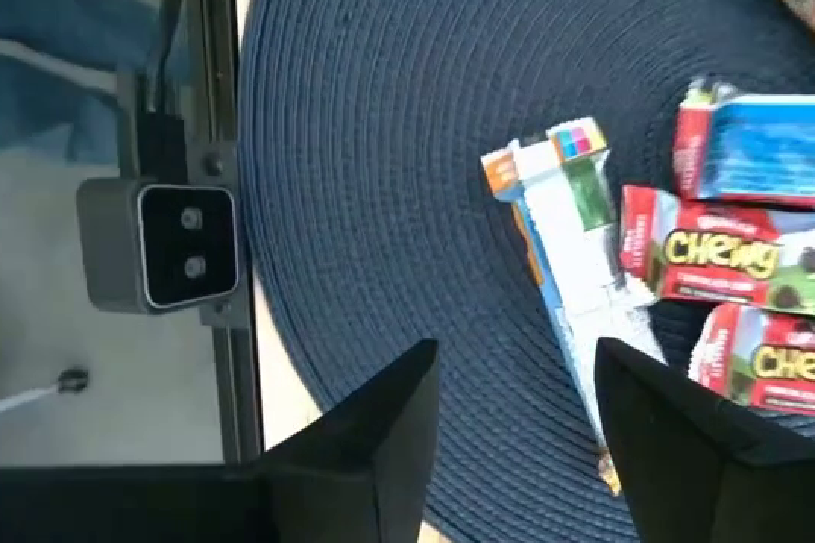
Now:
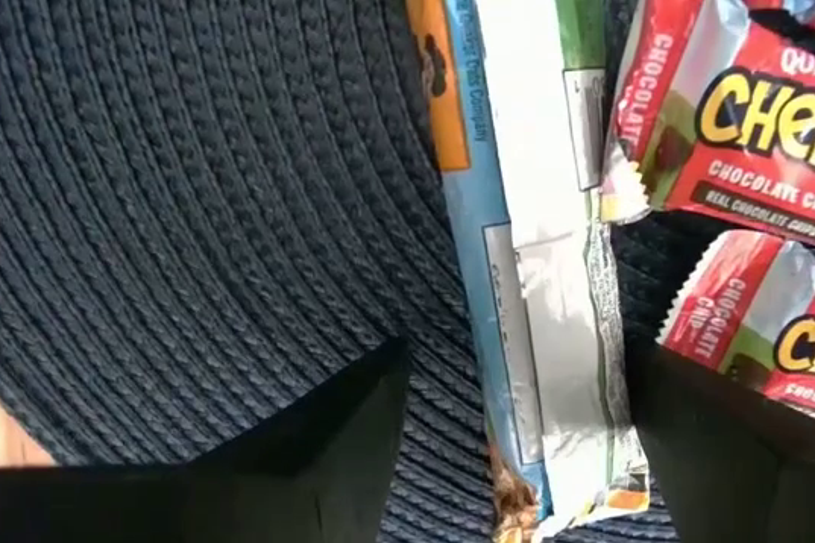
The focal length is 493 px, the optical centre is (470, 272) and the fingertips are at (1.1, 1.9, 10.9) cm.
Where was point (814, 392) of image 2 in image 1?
[784, 389]
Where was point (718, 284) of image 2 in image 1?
[715, 334]
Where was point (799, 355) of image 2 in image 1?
[766, 368]
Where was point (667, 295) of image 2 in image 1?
[689, 344]
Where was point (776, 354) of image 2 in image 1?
[753, 368]
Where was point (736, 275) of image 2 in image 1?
[723, 330]
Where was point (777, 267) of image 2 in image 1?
[746, 323]
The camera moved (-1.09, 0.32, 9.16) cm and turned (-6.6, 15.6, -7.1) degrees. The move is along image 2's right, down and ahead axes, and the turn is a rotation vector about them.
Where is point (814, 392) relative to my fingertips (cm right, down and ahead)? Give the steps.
Same point in image 1: (784, 389)
Lens distortion: small
With the camera's turn undone = (784, 389) rotated by (6.6, -15.6, 7.1) degrees = (605, 345)
Parallax in x = 605 - 814 = -209 px
Pixels from centre = 605 - 470 = 135 px
Depth = (focal length * move right - pixels from centre * move ahead) / parallax = (493 * (-1.09) - 135 * 9.16) / (-209) = (-537.37 - 1236.6) / (-209) = -1773.97 / (-209) = 8.5 cm
Right of the camera = (x - centre x) * depth / focal length = (814 - 470) * 8.5 / 493 = 5.9 cm
Down from the camera = (y - centre y) * depth / focal length = (392 - 272) * 8.5 / 493 = 2.1 cm
From the fingertips = (right, down, depth) - fingertips = (5.9, 2.1, 8.5) - (1.1, 1.9, 10.9) = (4.8, 0.2, -2.4) cm
Between the fingers? maybe
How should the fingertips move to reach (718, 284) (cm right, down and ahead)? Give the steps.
Same point in image 1: (715, 334)
Lens distortion: small
With the camera's turn undone = (715, 334) rotated by (6.6, -15.6, 7.1) degrees = (558, 293)
Parallax in x = 558 - 718 = -160 px
Pixels from centre = 558 - 470 = 88 px
Depth = (focal length * move right - pixels from centre * move ahead) / parallax = (493 * (-1.09) - 88 * 9.16) / (-160) = (-537.37 - 806.08) / (-160) = -1343.45 / (-160) = 8.4 cm
Right of the camera = (x - centre x) * depth / focal length = (718 - 470) * 8.4 / 493 = 4.2 cm
Down from the camera = (y - centre y) * depth / focal length = (284 - 272) * 8.4 / 493 = 0.2 cm
From the fingertips = (right, down, depth) - fingertips = (4.2, 0.2, 8.4) - (1.1, 1.9, 10.9) = (3.1, -1.7, -2.5) cm
Between the fingers? no
